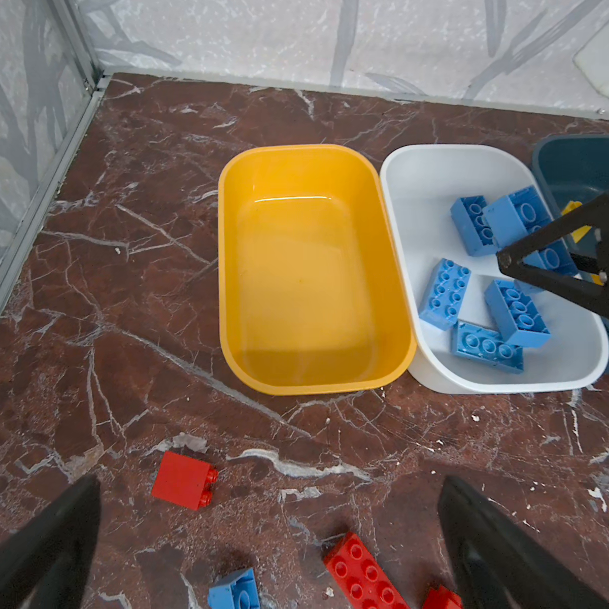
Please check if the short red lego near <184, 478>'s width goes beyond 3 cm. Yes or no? yes
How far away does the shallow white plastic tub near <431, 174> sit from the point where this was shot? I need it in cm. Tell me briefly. Its depth is about 38.8 cm.
